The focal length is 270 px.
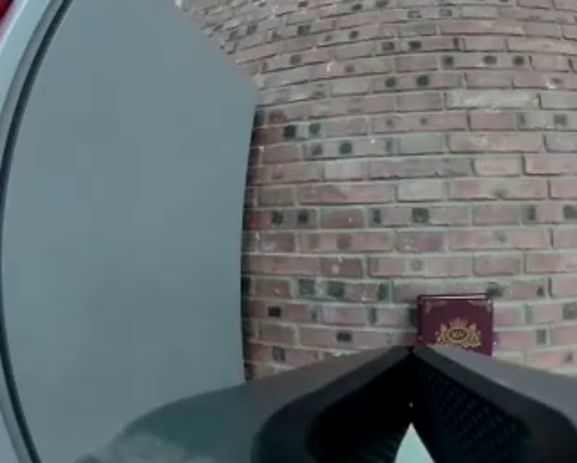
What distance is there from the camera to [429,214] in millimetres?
544

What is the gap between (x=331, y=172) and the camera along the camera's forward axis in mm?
665

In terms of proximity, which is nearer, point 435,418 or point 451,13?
point 435,418

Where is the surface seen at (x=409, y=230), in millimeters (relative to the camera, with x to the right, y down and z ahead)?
(265, 1, 565)

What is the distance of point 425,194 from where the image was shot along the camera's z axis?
54.9 centimetres

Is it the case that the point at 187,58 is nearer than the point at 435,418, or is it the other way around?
the point at 435,418

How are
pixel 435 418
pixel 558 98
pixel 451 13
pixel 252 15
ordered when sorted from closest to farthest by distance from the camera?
pixel 435 418 → pixel 558 98 → pixel 451 13 → pixel 252 15

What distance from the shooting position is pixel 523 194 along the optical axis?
17.20 inches

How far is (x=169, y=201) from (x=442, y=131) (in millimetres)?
589

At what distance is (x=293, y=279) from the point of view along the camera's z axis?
701 mm

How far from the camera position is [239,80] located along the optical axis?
2.092 ft

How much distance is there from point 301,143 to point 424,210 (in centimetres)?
36.6

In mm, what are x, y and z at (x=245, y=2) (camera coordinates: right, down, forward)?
(-235, -843, 891)

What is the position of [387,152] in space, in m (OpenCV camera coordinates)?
(0.226, -0.188, 0.597)

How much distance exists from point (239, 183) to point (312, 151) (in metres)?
0.197

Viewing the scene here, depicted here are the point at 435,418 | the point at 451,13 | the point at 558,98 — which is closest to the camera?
the point at 435,418

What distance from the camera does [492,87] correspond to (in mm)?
470

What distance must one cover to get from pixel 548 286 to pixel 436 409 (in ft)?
1.949

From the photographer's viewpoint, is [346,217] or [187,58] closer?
[187,58]

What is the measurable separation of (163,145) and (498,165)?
0.678m

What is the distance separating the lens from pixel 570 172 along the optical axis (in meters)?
0.376

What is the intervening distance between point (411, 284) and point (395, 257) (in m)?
0.072

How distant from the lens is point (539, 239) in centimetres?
41.7
